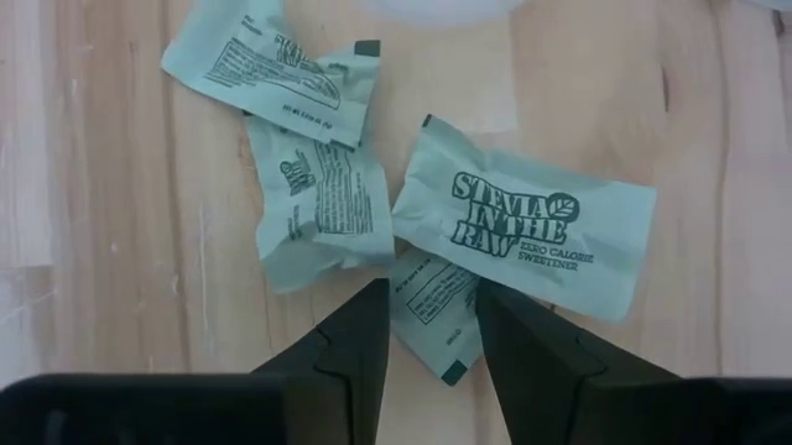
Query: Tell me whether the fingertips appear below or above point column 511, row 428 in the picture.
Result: Above
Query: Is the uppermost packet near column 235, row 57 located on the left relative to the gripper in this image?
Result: Yes
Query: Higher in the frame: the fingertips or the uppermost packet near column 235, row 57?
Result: The uppermost packet near column 235, row 57
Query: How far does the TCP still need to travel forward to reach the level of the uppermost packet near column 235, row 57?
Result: 2.6 cm
